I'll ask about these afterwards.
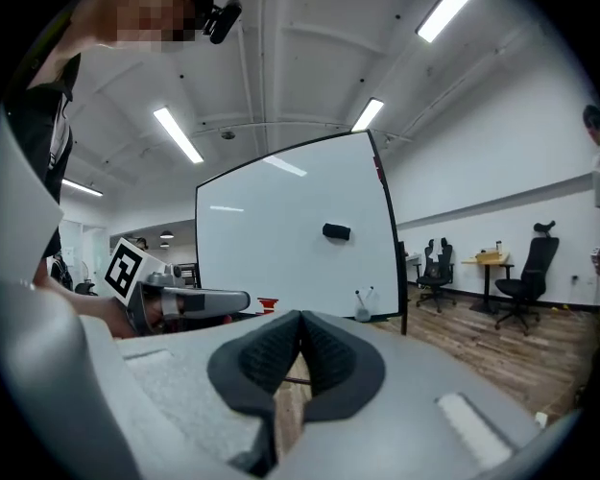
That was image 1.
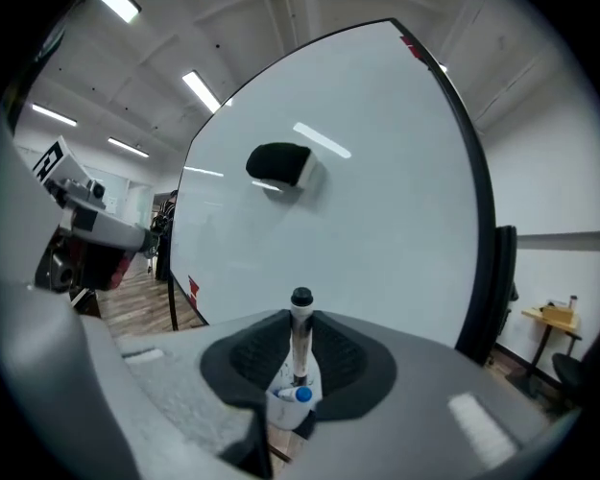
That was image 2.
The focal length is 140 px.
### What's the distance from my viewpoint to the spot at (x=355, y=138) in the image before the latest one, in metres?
0.62 metres.

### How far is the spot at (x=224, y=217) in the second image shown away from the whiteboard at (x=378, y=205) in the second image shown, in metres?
0.32 metres.

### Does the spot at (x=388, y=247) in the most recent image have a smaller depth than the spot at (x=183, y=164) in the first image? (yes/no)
Yes.

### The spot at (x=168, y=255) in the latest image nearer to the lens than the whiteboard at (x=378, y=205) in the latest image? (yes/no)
No.

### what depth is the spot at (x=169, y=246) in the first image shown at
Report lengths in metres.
3.96 metres.

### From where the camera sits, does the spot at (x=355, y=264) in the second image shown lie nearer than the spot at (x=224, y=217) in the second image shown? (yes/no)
Yes.

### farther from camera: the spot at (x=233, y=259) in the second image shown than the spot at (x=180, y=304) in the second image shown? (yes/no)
No.

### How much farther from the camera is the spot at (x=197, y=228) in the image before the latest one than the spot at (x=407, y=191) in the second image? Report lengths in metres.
0.81 metres.

